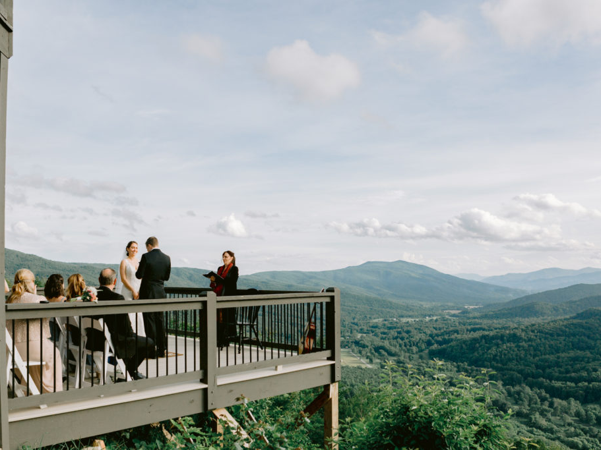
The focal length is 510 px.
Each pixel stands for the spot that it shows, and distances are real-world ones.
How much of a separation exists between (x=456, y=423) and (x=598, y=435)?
85866mm

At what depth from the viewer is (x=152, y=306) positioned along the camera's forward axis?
6.15 meters

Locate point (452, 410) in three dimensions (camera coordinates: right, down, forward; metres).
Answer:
(2.12, 2.60, 7.18)

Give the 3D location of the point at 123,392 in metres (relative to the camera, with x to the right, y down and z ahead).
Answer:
(-2.12, 2.01, 6.06)

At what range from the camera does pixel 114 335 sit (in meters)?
6.08

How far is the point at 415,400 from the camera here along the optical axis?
288 inches

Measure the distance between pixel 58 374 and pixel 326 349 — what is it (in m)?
4.40

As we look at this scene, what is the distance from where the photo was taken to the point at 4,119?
4.70 metres

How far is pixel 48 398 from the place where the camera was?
5409 mm

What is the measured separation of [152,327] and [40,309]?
2.42 meters

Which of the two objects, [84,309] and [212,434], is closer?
[84,309]

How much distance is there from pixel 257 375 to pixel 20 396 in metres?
3.21

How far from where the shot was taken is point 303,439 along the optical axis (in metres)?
8.79

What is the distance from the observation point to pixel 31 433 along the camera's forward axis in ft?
16.9

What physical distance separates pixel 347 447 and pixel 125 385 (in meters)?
3.92

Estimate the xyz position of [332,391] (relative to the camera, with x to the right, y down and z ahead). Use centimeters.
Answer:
(57, 296, 908)

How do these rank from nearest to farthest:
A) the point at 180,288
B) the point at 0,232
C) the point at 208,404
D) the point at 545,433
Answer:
the point at 0,232 < the point at 208,404 < the point at 180,288 < the point at 545,433

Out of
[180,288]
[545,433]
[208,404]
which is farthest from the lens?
[545,433]

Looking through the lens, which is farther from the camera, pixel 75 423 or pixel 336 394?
pixel 336 394

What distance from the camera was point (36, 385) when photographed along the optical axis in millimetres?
5827

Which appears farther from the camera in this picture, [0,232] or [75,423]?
[75,423]

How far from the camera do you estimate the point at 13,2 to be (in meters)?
5.01

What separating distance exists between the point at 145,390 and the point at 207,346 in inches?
36.6
